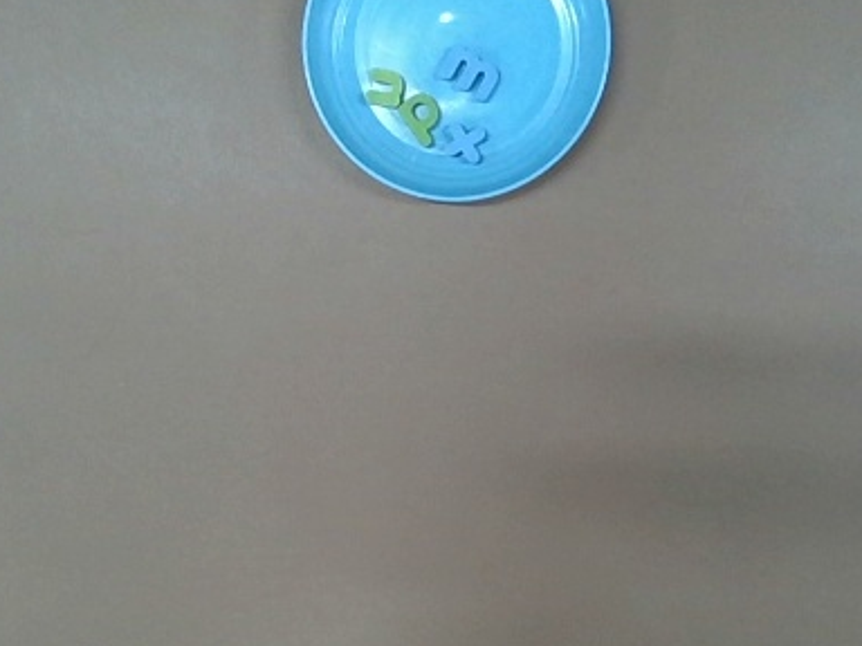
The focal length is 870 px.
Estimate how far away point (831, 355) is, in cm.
61.2
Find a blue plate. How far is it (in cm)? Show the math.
Position in the image: (459, 10)
Edges: (304, 41), (609, 41)
Size in the image = 609 - 304 = 305 px
Actual size ~ 19.8 cm
Distance from the camera = focal length * actual size / size in the image = 870 * 19.8 / 305 = 56.5 cm
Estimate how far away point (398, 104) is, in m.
0.583
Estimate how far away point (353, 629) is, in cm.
65.6
